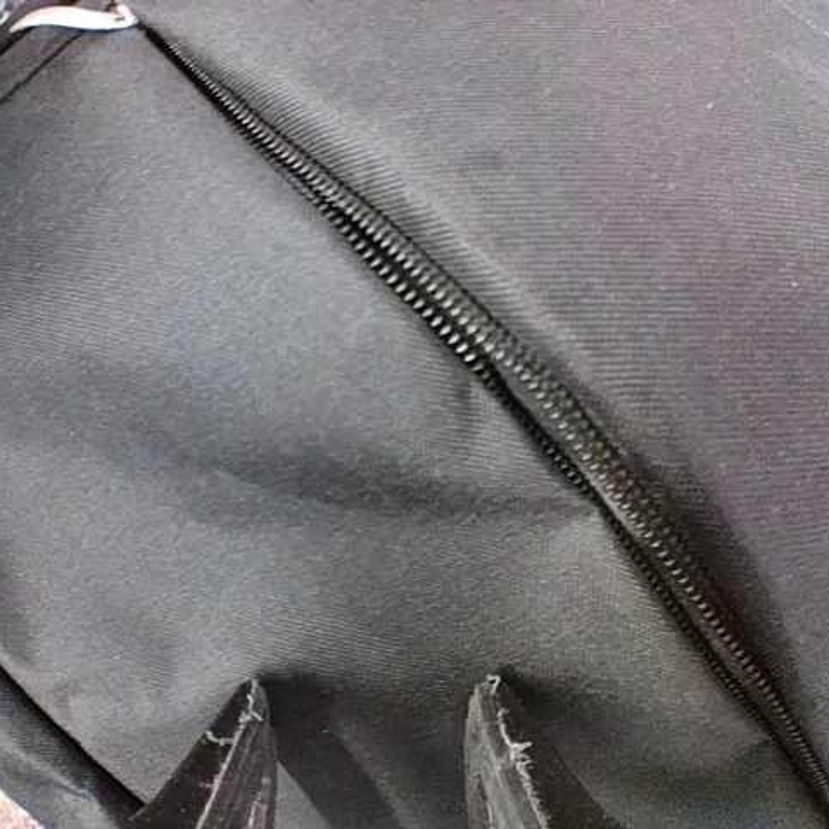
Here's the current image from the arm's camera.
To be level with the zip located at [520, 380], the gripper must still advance 21 millimeters.
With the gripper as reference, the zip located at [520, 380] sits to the right.
